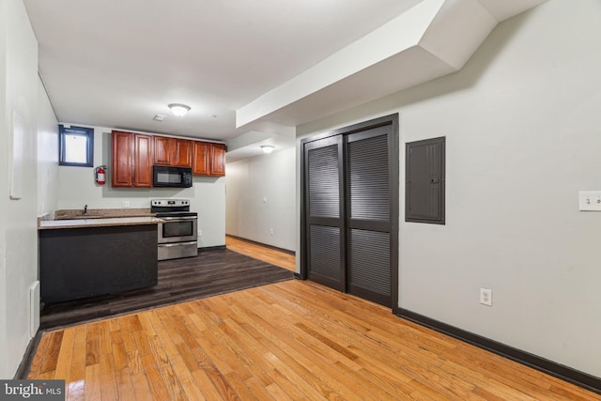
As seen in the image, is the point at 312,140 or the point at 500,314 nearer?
the point at 500,314

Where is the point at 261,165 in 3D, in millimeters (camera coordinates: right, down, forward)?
(-937, -836, 6906)

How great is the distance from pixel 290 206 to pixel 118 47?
13.1 feet

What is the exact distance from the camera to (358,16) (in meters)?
2.09

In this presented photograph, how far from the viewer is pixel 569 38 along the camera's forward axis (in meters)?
1.82

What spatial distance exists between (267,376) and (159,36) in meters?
2.69

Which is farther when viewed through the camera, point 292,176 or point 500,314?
point 292,176

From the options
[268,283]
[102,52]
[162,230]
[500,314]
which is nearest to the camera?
[500,314]

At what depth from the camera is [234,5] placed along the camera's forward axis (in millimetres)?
1975

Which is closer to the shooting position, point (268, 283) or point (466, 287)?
point (466, 287)

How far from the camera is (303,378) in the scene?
1.85 m

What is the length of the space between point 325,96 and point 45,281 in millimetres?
3466

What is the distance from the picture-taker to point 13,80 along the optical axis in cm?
168

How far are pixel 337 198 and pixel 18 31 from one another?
10.0 feet

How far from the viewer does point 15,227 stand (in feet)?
5.66

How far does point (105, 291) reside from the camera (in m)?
3.28

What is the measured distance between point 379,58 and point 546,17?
3.52 ft

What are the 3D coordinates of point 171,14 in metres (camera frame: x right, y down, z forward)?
(-0.93, -1.34, 2.07)

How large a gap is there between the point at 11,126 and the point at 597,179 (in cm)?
340

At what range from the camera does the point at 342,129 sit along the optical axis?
3453 mm

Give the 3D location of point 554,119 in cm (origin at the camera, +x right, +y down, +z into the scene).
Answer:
(166, -53, 188)

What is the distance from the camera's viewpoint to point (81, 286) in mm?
3145

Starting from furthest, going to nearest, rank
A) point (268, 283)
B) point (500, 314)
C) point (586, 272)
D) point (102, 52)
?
point (268, 283) → point (102, 52) → point (500, 314) → point (586, 272)
